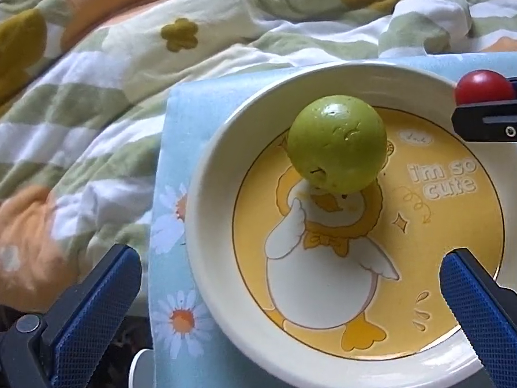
If this image were rotated 180 degrees, on which side of the green apple at (x=338, y=138) would the small red fruit at (x=482, y=86) be, left or right?
a. left
b. right
Answer: a
If the photo is rotated 180 degrees, on which side of the small red fruit at (x=482, y=86) does the green apple at (x=338, y=138) appear, right or left?
a. right
b. left
Answer: a
